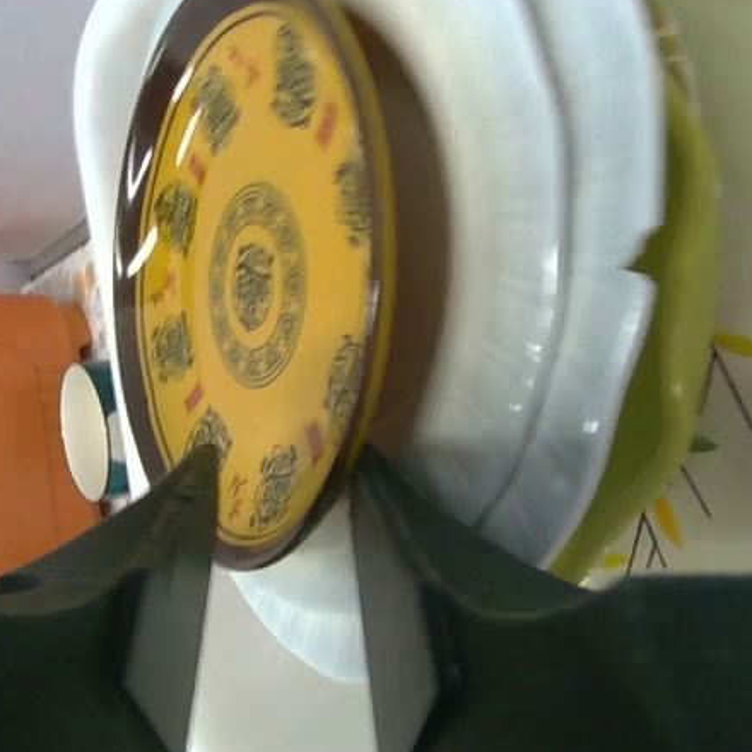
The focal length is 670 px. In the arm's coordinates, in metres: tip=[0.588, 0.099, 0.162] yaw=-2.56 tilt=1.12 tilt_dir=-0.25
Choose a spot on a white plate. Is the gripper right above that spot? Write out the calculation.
White plate: at (600, 50)
Where the gripper would land: (320, 449)
Offset right in the picture ≈ 0.062 m
Offset up in the picture ≈ 0.072 m
Picture right, in the arm's axes = (cos(yaw), sin(yaw)) = (cos(-2.56), sin(-2.56)) = (-0.836, -0.549)
Picture up, in the arm's axes = (-sin(yaw), cos(yaw)) = (0.549, -0.836)
Move = offset right × picture right + offset up × picture up = 0.062 × (-0.836, -0.549) + 0.072 × (0.549, -0.836) = (-0.012, -0.094) m
Target = tip + move = (0.588, 0.099) + (-0.012, -0.094) = (0.576, 0.005) m
Length of the move = √((-0.012)² + (-0.094)²) = 0.095 m
Lined up (within 0.02 m)? 0.095 ≥ 0.02, so no
